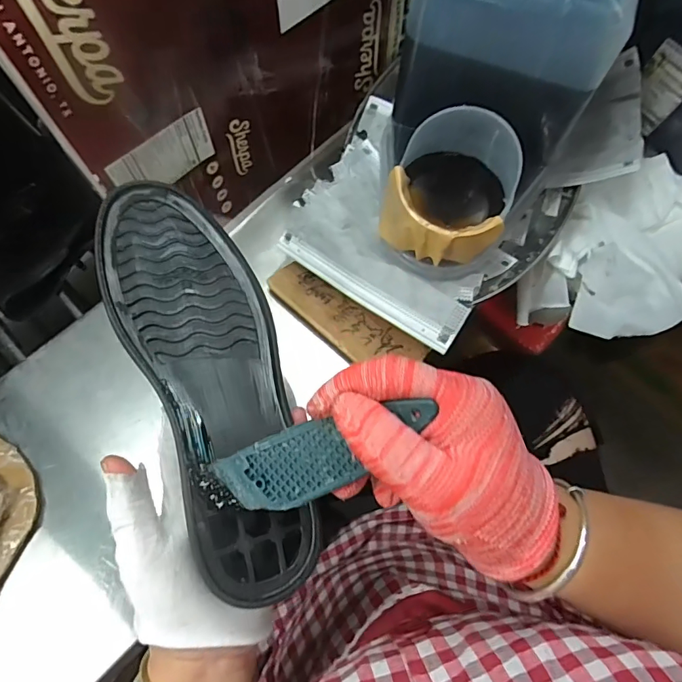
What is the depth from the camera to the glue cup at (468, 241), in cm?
35.2
